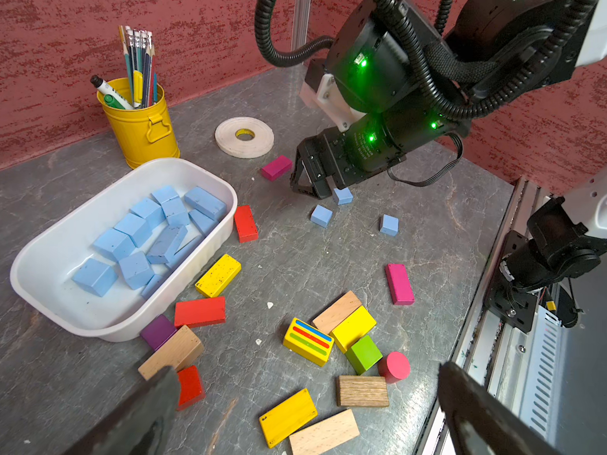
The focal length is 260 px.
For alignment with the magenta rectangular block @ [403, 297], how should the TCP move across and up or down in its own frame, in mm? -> Right 142 millimeters, down 177 millimeters.
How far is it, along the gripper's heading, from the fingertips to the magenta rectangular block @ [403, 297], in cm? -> About 24.4 centimeters.
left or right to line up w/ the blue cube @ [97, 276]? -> Left.
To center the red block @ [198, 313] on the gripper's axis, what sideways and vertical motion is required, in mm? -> Left 140 millimeters, down 155 millimeters.
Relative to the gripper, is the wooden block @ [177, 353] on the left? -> Yes.
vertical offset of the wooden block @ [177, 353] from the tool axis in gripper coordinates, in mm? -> Down 161 millimeters.
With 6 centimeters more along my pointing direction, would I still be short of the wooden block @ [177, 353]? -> Yes.
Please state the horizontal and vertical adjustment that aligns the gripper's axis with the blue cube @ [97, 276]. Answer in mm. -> Left 262 millimeters, down 110 millimeters.
